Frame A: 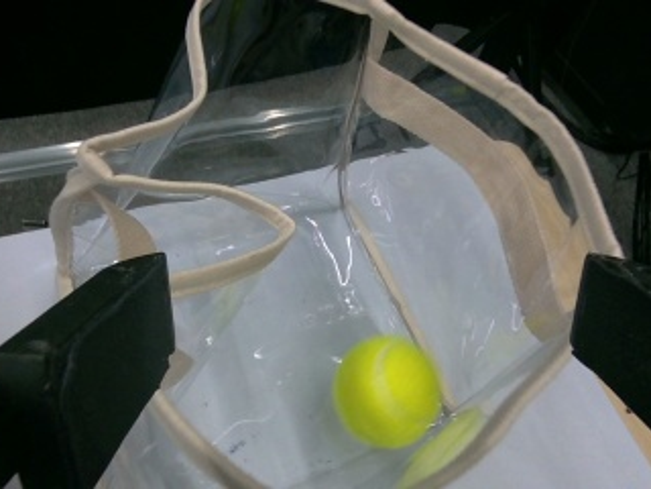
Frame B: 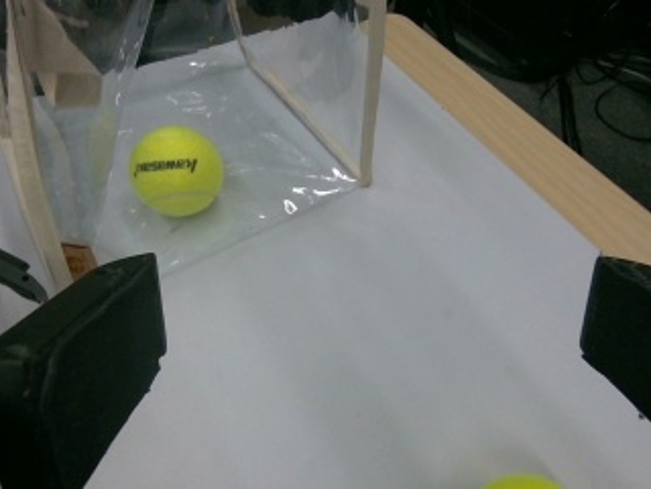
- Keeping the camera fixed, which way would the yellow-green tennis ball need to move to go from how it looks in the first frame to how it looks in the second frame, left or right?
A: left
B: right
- A
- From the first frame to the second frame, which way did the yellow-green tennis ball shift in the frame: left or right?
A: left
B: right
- A
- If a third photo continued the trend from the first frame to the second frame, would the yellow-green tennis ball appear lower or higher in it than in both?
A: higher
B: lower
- A
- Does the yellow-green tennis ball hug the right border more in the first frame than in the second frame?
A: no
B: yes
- B
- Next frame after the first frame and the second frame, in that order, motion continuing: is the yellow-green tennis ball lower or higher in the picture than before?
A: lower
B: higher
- B
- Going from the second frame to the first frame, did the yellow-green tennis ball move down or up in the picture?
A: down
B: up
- A
